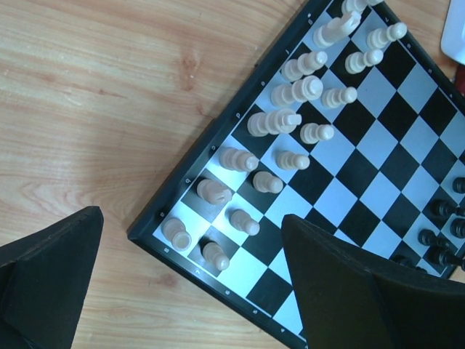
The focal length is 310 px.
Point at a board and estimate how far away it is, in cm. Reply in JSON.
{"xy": [390, 163], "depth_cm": 27.5}
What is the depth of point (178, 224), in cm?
23.0
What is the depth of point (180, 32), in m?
0.240
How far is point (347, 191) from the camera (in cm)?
26.8
